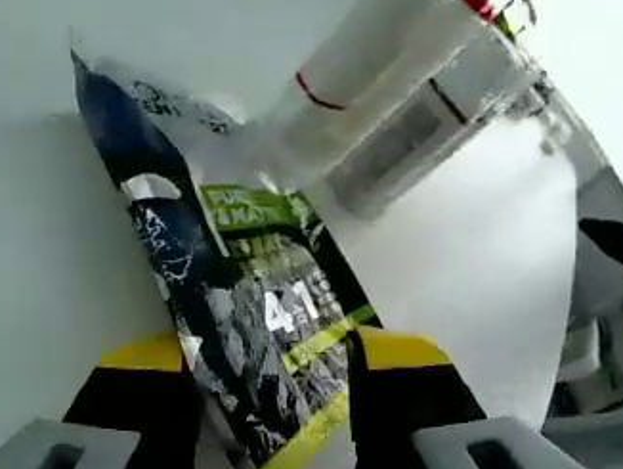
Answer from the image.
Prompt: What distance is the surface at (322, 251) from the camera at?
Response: 17.9 cm

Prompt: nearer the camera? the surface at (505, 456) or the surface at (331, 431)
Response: The surface at (505, 456)

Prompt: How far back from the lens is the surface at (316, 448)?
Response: 12.7 cm

